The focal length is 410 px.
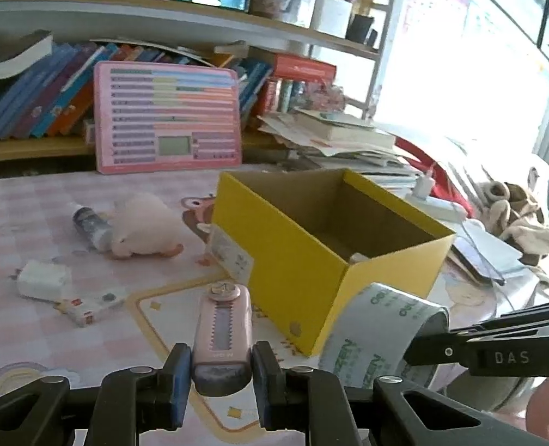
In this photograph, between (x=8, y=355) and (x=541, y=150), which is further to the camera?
(x=541, y=150)

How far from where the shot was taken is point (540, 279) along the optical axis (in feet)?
4.98

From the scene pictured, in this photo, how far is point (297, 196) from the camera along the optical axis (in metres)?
0.60

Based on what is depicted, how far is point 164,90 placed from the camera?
29.97 inches

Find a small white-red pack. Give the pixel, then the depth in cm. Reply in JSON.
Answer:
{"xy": [86, 307], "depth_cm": 37.4}

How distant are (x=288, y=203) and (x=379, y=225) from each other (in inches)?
5.62

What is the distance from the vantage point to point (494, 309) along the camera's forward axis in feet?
1.99

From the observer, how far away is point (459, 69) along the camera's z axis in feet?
5.94

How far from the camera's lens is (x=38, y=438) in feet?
0.20

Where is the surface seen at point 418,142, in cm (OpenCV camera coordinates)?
(57.2, -32.1, 151.9)

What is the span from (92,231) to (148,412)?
442 millimetres

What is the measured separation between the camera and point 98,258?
47.4 centimetres

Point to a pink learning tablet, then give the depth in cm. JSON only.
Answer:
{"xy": [167, 118], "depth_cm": 77.0}

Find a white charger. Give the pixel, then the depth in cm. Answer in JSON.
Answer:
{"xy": [42, 281], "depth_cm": 36.8}

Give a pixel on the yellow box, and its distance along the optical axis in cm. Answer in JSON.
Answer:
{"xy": [306, 253], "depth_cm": 39.7}

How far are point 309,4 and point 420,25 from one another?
949 mm

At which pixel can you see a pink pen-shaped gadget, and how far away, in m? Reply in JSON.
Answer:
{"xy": [224, 337], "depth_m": 0.126}

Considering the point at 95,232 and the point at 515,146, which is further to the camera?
the point at 515,146

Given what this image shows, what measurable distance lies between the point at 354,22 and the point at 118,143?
681mm

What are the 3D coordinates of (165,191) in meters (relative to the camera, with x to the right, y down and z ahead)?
(-0.188, -0.056, 0.692)

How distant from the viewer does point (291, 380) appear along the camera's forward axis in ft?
0.32

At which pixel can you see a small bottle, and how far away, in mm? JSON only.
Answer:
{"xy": [92, 223], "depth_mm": 486}
